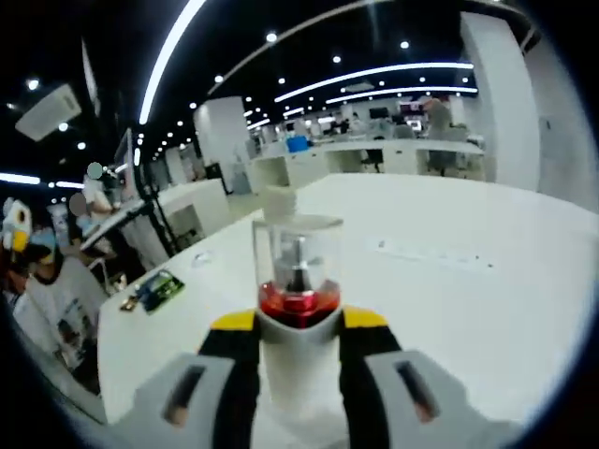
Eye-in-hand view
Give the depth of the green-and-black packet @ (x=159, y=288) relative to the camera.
0.35 m

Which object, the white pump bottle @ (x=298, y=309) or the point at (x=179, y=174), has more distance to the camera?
the point at (x=179, y=174)

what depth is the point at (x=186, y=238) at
2.02 m

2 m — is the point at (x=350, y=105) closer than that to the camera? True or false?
false

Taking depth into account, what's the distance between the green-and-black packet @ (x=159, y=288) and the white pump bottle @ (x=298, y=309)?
0.44 m

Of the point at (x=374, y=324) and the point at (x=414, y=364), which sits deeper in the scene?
the point at (x=374, y=324)

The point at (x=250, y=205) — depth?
3.30 m

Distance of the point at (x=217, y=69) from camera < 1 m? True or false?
false

